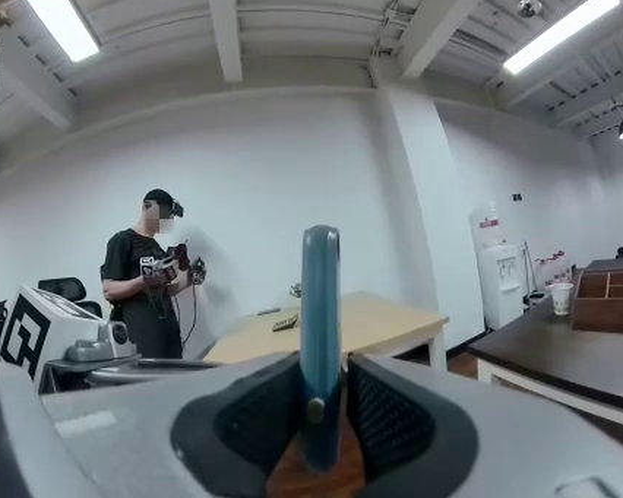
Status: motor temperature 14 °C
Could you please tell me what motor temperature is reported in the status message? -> 14 °C
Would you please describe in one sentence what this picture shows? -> A wide-angle view from a gripper shows a white-walled room with tables, a water dispenser on the right, and a person in dark clothing and a headset standing on the left.
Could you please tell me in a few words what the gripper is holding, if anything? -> A long, blue-grey object
Can you see whether the spot at pixel x=511, y=110 or the point @ x=321, y=317 is farther from the camera? -> The spot at pixel x=511, y=110.
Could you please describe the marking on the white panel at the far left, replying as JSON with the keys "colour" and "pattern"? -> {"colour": "black and white", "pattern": "blocky square marker"}
